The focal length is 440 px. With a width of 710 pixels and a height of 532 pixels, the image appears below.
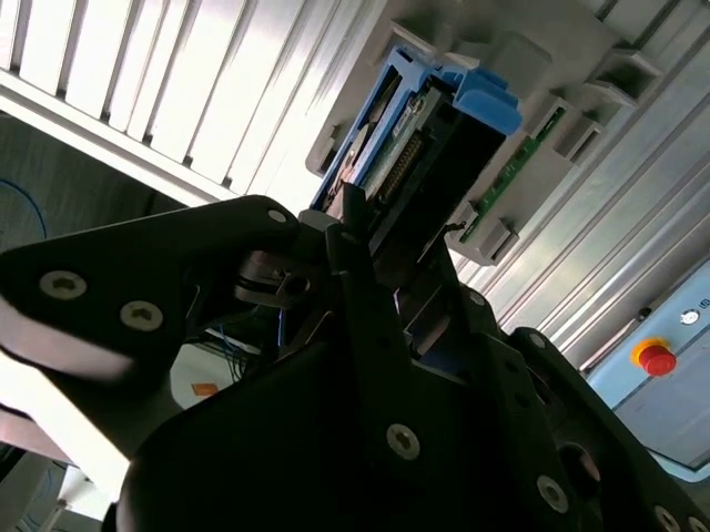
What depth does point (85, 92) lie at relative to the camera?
380 mm

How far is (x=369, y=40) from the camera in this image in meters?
0.344

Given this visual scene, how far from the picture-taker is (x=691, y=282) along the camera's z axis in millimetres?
400

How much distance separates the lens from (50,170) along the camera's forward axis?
129.8 centimetres

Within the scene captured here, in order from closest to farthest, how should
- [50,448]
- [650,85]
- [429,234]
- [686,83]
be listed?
[50,448]
[429,234]
[650,85]
[686,83]

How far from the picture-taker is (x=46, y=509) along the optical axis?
1848 millimetres

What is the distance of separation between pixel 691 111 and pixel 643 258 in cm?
13.9

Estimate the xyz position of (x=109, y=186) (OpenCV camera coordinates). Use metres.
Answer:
(-0.736, -0.230, 1.313)

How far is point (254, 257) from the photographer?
0.103m

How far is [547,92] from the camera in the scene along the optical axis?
353 millimetres

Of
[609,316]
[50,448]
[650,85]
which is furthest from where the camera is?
[609,316]

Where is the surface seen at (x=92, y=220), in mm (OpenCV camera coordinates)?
(-822, -135, 1372)

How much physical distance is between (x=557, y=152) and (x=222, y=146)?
0.964 feet

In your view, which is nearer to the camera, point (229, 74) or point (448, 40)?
point (448, 40)

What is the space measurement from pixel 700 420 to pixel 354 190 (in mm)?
545

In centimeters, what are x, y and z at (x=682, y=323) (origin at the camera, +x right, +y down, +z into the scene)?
(31.4, 5.7, 41.4)

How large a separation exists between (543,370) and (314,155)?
312 millimetres

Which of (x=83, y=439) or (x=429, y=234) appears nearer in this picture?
(x=83, y=439)

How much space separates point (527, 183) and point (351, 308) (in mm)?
348

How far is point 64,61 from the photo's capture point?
37.0 cm

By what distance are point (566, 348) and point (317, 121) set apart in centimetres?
35.9

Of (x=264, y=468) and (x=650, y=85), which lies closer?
(x=264, y=468)

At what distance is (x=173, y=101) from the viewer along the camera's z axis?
381 millimetres
